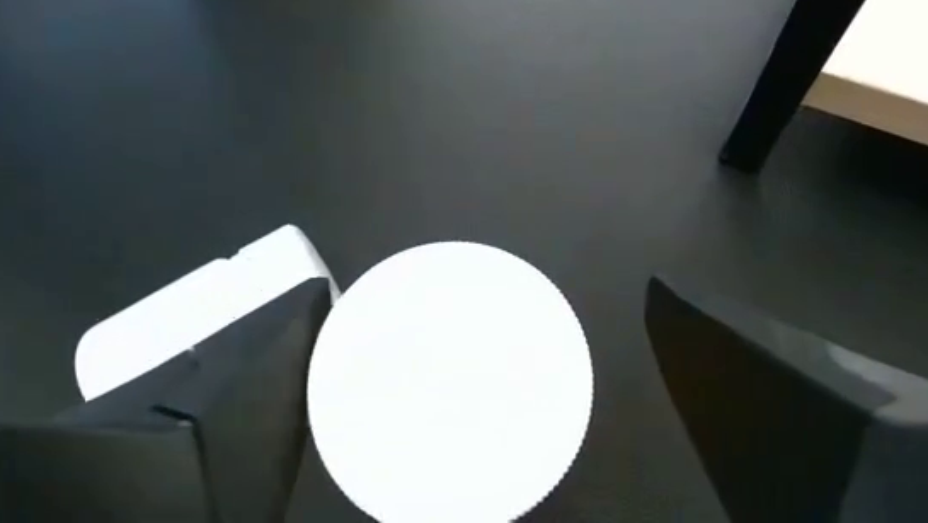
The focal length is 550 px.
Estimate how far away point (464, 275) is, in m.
0.094
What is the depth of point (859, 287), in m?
0.145
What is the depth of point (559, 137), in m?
0.179
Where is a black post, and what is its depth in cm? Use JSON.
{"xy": [802, 28], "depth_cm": 11.2}
